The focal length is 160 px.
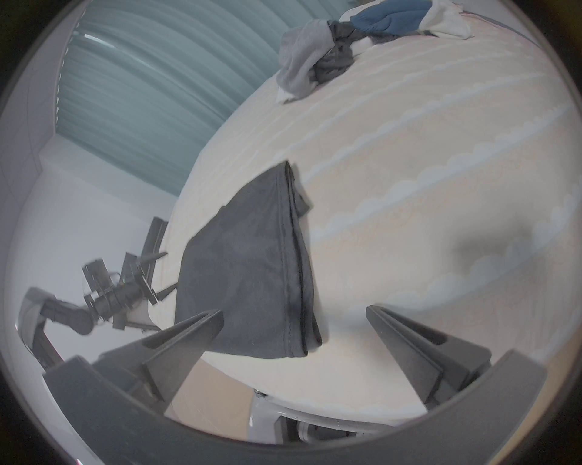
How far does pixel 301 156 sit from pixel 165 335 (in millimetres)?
222

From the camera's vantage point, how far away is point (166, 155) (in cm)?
152.9

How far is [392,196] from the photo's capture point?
0.11 m

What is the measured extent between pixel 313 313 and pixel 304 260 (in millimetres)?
45

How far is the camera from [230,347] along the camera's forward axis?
150 mm

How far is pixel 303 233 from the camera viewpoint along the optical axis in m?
0.15

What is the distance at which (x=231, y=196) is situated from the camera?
303 mm

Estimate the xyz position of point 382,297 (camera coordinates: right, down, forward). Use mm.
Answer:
(60, 42, 90)

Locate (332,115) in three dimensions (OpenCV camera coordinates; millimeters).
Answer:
(60, -170, 189)

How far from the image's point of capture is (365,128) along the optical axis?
145 millimetres

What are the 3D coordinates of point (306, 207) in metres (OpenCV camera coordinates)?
(0.016, -0.026, 0.159)

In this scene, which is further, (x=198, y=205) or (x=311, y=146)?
(x=198, y=205)

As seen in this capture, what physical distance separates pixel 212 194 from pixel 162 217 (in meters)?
2.34

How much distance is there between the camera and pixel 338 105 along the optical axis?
189 millimetres

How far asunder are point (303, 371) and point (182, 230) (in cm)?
62.2

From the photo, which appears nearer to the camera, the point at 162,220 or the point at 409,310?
the point at 409,310

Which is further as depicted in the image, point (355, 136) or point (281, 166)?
point (281, 166)

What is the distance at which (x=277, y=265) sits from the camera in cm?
14.6

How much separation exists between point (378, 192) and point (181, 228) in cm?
65.9

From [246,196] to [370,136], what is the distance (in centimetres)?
17.1

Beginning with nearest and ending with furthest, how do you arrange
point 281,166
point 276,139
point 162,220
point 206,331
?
point 206,331
point 281,166
point 276,139
point 162,220

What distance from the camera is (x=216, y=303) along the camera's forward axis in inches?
7.17

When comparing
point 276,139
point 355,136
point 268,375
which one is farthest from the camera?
point 276,139
